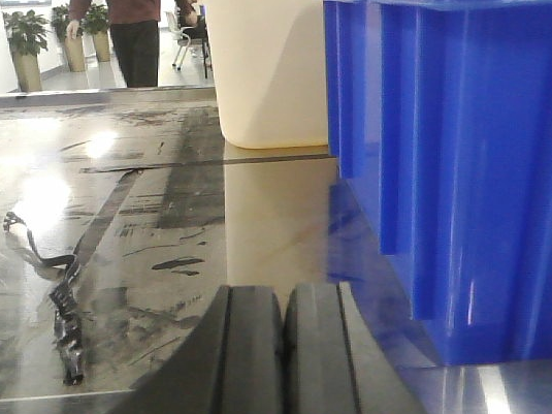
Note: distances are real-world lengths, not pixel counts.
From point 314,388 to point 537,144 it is 0.142 metres.
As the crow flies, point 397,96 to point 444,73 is 0.051 metres.
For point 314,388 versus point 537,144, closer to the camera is point 314,388.
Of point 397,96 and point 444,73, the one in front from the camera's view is point 444,73.
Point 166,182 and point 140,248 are 0.134 metres apart.
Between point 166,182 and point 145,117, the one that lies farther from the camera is point 145,117.
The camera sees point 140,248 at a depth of 0.353 metres.
